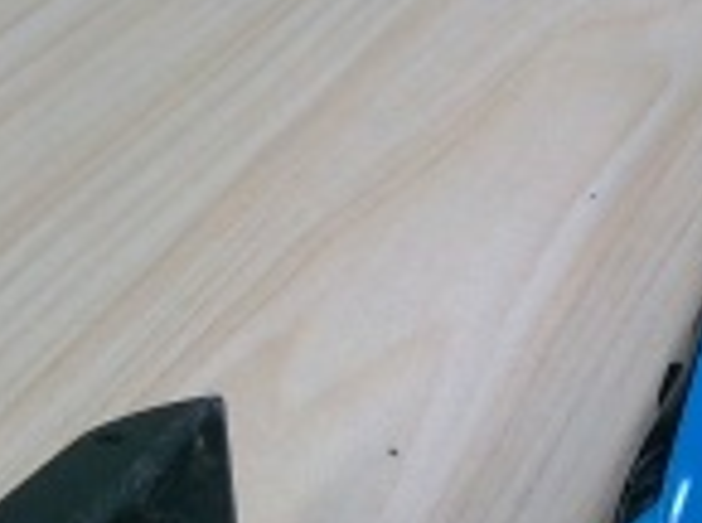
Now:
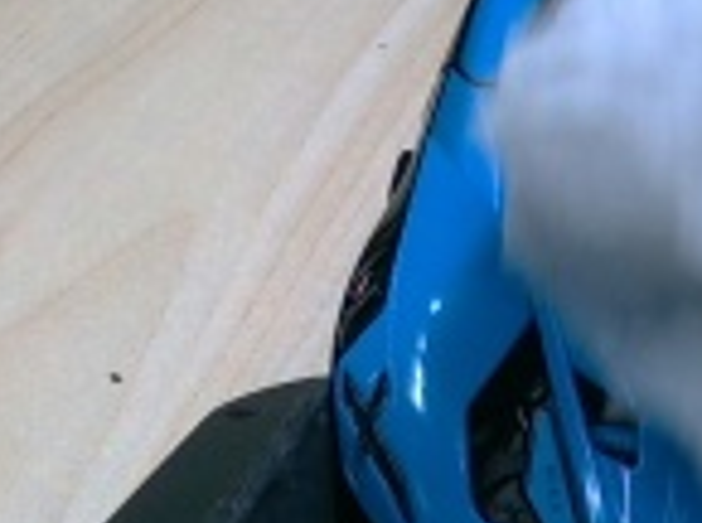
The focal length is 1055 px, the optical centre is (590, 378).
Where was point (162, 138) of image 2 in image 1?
[418, 262]
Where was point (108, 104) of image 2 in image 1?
[373, 233]
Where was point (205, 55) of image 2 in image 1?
[449, 197]
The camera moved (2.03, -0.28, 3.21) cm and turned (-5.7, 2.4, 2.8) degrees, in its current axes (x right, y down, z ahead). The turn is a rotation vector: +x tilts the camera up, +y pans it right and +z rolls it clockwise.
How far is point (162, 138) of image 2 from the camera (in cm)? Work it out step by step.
Same point in image 1: (418, 262)
Lens distortion: small
Without the rotation = (418, 262) rotated by (5.7, -2.4, -2.8) degrees = (361, 163)
Parallax in x = 361 − 162 = 199 px
Pixels from centre = 361 − 590 = -229 px
Depth = (focal length × move right − pixels from centre × move ahead) ÷ parallax = (1055 × 2.03 − (-229) × 3.21) ÷ 199 = (2141.65 − (-735.09)) ÷ 199 = 2876.74 ÷ 199 = 14.5 cm
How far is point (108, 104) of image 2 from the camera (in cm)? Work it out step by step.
Same point in image 1: (373, 233)
Lens distortion: small
Without the rotation = (373, 233) rotated by (5.7, -2.4, -2.8) degrees = (312, 135)
Parallax in x = 312 − 108 = 204 px
Pixels from centre = 312 − 590 = -278 px
Depth = (focal length × move right − pixels from centre × move ahead) ÷ parallax = (1055 × 2.03 − (-278) × 3.21) ÷ 204 = (2141.65 − (-892.38)) ÷ 204 = 3034.03 ÷ 204 = 14.9 cm
